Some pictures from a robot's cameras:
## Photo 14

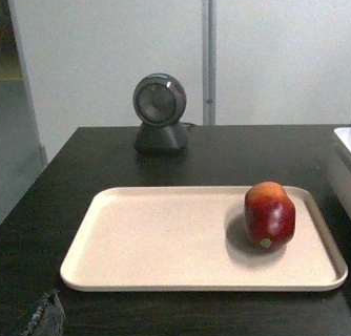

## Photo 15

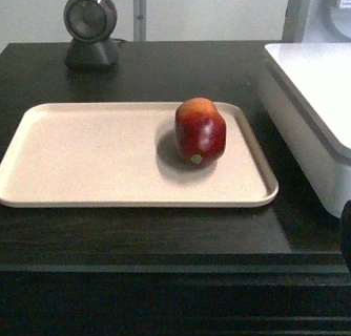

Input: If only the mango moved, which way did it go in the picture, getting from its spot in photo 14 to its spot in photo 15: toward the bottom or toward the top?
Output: toward the top
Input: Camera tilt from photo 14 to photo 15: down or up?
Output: down
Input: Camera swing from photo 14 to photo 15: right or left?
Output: right
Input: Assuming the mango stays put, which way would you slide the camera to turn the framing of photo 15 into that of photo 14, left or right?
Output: left
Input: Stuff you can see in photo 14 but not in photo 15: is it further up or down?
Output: up
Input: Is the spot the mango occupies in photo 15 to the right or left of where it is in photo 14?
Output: left
